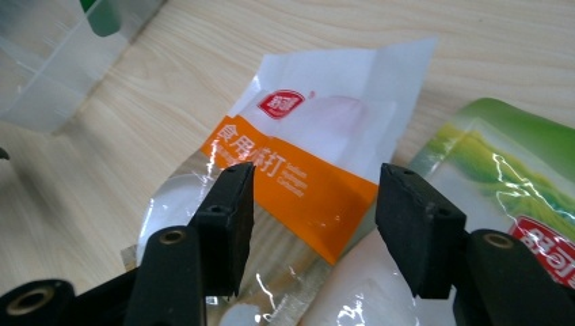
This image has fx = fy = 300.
Operator: hey which is further back, the green bag located at (509, 170) or point (48, 194)
Robot: point (48, 194)
Operator: Please report the distance between the lens and point (128, 53). I need it in m. No need to be exact.
Robot: 0.32
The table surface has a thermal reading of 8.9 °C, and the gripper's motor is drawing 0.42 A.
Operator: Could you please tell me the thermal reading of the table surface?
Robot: The table surface has a thermal reading of 8.9 °C.
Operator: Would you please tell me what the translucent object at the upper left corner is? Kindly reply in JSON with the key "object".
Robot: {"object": "plastic container"}
Operator: Camera distance of point (411, 209)? I need it in m. No need to be exact.
Robot: 0.08
Operator: whether point (262, 160) is farther from the viewer than point (412, 25)
Robot: no
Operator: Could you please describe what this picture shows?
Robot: A robot gripper's black fingers are positioned over shiny plastic packages on a light wood-grain surface, with part of a translucent plastic container at the upper left.
